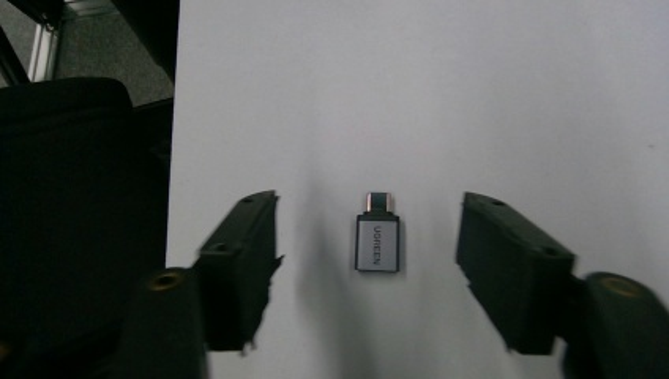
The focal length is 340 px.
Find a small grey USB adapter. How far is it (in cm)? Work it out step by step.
Pixel: (377, 236)
Edge pixels: (377, 193), (377, 270)
Span in pixels = 270 - 193 = 77 px
Actual span ≈ 2.6 cm
Depth = focal length * actual span / span in pixels = 340 * 2.6 / 77 = 11.5 cm
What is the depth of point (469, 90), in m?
0.128
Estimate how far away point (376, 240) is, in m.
0.112
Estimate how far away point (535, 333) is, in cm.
6.5
